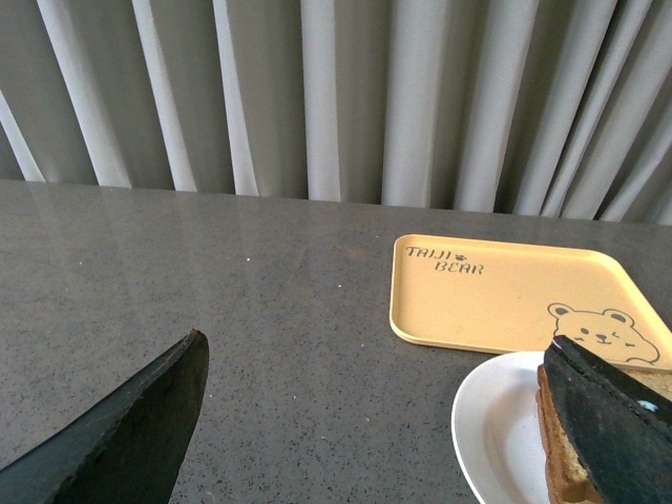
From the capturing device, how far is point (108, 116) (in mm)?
705

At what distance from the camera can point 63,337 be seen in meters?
0.450

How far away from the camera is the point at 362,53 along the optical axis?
625 mm

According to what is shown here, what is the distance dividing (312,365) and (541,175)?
494 millimetres

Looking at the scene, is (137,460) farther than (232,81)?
No

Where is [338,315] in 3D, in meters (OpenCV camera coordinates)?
(0.003, 0.067, 0.486)

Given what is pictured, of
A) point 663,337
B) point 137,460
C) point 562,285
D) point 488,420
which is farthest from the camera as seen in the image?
point 562,285

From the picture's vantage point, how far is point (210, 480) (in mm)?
316

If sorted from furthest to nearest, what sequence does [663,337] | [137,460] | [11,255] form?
1. [11,255]
2. [663,337]
3. [137,460]

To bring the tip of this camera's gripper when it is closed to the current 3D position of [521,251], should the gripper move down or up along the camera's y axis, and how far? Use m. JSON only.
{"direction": "up", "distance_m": 0.030}

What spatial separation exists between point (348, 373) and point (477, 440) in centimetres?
13.4

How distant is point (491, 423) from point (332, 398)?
13.9 cm

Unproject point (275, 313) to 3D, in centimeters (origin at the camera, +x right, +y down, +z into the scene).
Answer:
(-7.0, 6.5, 48.6)

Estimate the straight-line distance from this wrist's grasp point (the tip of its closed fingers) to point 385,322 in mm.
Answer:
379

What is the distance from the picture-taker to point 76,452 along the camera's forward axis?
62 mm

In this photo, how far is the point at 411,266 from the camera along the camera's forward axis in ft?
1.870

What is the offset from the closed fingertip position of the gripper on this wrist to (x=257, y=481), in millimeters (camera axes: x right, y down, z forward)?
(-68, 149, 215)

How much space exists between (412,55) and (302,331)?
41.0 centimetres

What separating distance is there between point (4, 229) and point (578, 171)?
36.04 inches

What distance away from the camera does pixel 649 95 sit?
565 mm

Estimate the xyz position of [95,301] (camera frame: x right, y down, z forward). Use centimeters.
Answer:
(-29.1, 5.4, 50.2)

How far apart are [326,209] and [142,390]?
66.3 cm

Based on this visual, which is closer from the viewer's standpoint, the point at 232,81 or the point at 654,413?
the point at 654,413

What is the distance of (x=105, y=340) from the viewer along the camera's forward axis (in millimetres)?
445

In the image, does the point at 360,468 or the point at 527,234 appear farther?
the point at 527,234

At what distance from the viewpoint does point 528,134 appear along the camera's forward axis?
2.158 feet

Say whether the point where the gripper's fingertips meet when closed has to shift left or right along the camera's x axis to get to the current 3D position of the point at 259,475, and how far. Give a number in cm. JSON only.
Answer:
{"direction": "left", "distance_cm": 6.7}
